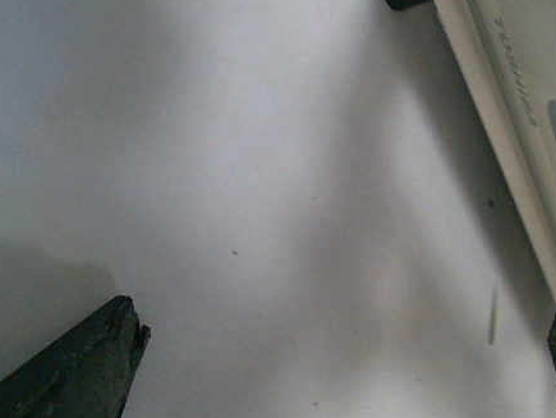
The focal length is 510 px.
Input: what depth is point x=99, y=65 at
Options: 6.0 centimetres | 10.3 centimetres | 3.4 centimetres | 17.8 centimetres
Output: 10.3 centimetres
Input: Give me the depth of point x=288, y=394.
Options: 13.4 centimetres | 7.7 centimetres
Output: 13.4 centimetres
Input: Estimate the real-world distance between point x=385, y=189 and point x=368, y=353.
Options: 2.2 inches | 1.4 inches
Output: 2.2 inches
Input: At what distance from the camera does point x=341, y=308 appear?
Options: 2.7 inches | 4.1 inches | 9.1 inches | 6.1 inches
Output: 6.1 inches
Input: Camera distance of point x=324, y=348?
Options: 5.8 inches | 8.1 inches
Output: 5.8 inches
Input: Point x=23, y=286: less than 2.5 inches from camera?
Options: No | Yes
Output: No
